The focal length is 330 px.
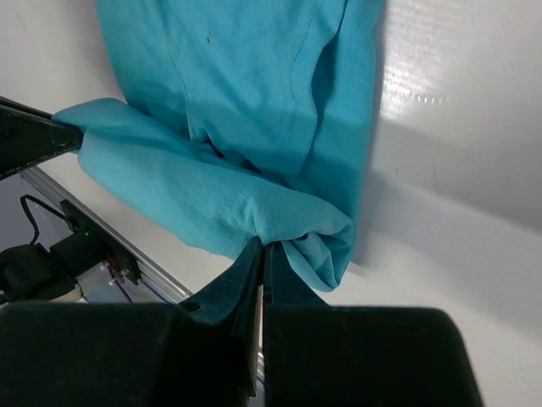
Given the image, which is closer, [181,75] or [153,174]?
[153,174]

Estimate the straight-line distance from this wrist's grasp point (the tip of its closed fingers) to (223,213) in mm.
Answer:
24

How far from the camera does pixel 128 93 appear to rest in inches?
9.80

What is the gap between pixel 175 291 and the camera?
45.8 centimetres

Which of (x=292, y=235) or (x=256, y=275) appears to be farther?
(x=292, y=235)

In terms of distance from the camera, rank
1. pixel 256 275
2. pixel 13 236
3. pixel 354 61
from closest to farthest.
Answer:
1. pixel 256 275
2. pixel 354 61
3. pixel 13 236

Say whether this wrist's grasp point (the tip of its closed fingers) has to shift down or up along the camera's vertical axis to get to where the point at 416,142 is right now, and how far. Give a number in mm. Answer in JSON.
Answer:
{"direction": "up", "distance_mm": 45}

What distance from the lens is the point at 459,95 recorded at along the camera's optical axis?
0.421 feet

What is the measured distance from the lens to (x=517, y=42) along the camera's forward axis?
4.32 inches

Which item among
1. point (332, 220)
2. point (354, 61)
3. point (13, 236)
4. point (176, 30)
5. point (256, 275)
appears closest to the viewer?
point (256, 275)

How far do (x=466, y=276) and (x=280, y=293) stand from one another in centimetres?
12.8

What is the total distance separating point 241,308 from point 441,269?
0.138 metres

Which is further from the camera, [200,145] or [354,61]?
[200,145]

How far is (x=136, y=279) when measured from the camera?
52.0 cm

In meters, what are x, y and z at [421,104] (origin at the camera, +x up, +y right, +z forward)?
(0.041, 0.060, 0.139)

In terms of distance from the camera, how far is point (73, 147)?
9.19 inches

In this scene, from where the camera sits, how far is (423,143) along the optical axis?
0.146m

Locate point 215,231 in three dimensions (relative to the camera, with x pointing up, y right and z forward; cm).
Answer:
(-1.4, -3.0, 15.8)

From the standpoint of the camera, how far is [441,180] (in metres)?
0.150

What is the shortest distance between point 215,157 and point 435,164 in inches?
5.27

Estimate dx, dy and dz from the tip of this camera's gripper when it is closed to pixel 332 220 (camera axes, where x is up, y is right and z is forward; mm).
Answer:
(9, 33, 20)

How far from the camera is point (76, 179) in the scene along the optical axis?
1.591 feet

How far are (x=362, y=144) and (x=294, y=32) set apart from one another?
0.059m

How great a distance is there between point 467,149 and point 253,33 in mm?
110

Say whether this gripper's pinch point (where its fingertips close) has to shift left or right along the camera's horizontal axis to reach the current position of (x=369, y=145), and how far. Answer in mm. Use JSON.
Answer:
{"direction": "right", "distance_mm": 50}

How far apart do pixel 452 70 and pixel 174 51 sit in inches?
6.04

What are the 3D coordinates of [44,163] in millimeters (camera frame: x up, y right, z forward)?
(65, -391, 552)
